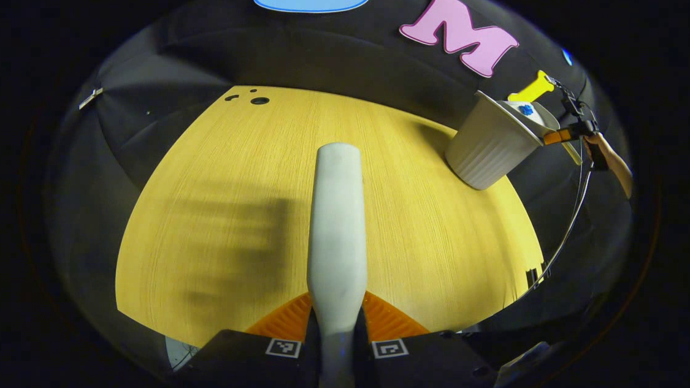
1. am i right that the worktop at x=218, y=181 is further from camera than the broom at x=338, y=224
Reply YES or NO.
YES
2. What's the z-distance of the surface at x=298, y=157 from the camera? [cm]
Approx. 36 cm
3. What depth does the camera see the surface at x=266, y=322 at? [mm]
Approx. 83 mm
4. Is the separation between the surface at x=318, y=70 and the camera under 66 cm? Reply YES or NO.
YES
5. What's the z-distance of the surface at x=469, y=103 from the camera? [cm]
Approx. 52 cm
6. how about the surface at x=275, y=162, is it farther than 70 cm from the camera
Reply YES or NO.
NO
